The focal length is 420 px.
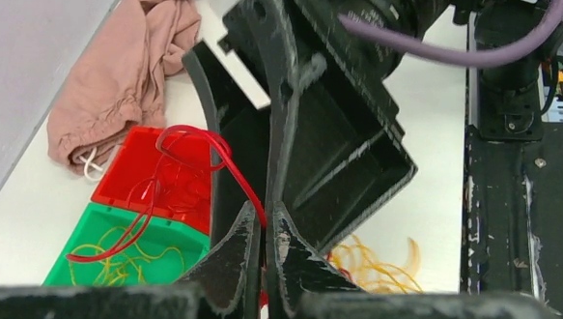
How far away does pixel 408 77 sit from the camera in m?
0.608

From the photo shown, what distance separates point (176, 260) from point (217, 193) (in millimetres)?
354

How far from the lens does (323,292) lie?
7.4 centimetres

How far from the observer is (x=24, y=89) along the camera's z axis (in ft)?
2.416

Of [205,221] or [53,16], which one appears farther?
[53,16]

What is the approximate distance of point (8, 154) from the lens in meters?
0.711

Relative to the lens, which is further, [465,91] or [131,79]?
[131,79]

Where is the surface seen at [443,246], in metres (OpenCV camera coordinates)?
(0.181, 0.096, 0.470)

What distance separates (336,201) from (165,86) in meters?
0.602

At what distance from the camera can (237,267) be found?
87 millimetres

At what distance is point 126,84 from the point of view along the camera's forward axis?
0.631 metres

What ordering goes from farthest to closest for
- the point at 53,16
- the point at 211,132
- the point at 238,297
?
the point at 53,16 → the point at 211,132 → the point at 238,297

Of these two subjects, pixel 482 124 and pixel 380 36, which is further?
pixel 482 124

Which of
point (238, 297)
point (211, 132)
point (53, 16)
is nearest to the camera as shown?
point (238, 297)

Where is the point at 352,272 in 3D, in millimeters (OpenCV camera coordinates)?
(81, 128, 477)

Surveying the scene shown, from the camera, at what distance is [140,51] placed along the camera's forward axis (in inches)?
26.71

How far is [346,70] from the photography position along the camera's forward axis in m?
0.163

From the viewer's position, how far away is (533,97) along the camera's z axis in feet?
1.742

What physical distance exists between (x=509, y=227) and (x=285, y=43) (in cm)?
41.3

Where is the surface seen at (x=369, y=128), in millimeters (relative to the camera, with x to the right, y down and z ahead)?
(36, -13, 175)

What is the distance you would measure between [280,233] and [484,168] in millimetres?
466

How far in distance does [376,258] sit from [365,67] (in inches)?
13.78

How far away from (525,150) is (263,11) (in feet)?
1.498
